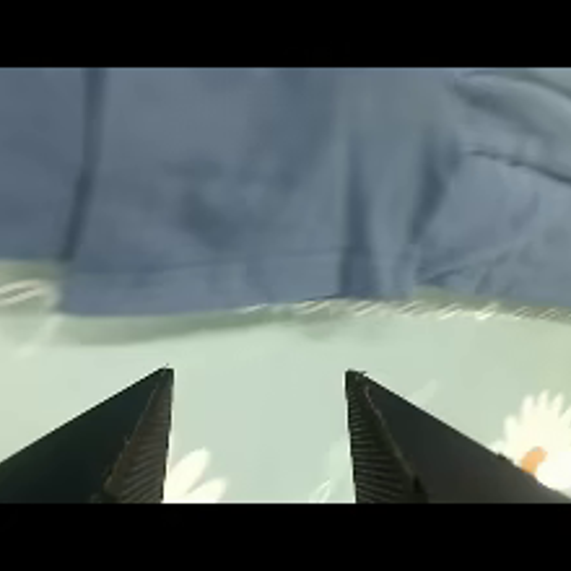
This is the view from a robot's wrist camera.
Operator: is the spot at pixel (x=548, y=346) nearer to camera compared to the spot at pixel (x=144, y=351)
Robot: no
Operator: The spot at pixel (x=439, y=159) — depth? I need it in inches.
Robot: 13.6
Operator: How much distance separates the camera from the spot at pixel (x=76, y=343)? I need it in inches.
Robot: 9.5
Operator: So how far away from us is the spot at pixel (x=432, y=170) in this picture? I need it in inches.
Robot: 13.5
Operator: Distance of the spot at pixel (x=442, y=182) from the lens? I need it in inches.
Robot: 13.8
